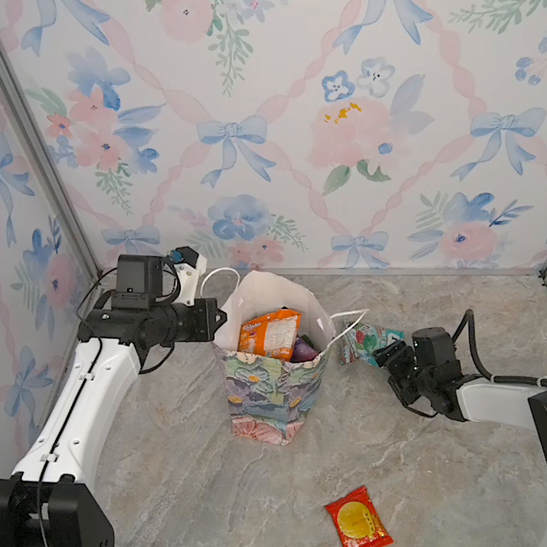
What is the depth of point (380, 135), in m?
0.989
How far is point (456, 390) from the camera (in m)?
0.729
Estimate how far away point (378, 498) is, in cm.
87.3
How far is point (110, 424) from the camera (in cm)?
51.9
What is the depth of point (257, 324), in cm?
90.1
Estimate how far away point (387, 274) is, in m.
1.238
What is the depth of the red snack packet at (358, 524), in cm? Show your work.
Real size ≈ 8.4 cm
Edges: (336, 534), (379, 513)
Apparent size = √((379 - 336)² + (534 - 513)²) = 48 px
Focal length ≈ 480 px
Depth = focal length · real size / apparent size = 480 · 8.4 / 48 = 84.0 cm
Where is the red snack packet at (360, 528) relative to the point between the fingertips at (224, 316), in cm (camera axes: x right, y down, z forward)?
23.4, 36.8, 0.0
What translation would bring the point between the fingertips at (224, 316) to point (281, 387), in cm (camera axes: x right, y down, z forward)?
9.8, 11.9, -3.1
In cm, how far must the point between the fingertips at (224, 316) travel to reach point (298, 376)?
16.8
